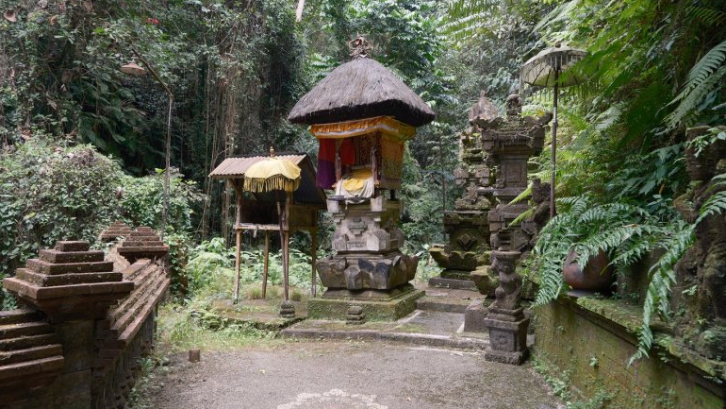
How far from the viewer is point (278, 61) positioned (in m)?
14.5

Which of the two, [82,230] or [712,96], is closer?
[712,96]

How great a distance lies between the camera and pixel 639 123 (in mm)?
3563

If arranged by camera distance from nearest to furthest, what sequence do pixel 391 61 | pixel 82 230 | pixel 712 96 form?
1. pixel 712 96
2. pixel 82 230
3. pixel 391 61

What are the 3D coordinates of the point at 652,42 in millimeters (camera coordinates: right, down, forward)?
(2315, -1295, 3754)

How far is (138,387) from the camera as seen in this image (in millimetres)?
4156

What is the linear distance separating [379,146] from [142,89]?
30.2 feet

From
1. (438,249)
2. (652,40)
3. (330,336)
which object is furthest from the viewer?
(438,249)

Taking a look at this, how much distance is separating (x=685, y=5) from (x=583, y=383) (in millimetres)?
2790

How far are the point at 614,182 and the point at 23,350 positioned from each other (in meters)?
4.09

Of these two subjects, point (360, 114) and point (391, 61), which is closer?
point (360, 114)

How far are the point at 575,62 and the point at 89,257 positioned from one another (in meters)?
4.15

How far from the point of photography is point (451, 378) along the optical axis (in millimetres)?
4648

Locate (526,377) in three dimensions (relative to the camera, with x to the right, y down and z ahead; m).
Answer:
(1.57, 1.66, 4.57)

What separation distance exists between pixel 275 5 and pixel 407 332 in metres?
10.6

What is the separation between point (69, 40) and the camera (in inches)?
416

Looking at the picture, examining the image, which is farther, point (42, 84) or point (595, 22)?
point (42, 84)

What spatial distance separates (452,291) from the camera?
9696mm

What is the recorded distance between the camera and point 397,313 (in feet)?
23.7

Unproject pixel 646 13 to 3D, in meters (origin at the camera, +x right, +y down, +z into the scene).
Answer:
(2.34, -1.57, 3.87)

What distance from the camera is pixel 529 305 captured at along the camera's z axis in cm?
575

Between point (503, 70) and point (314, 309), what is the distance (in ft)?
31.2

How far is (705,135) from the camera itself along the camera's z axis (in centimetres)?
210
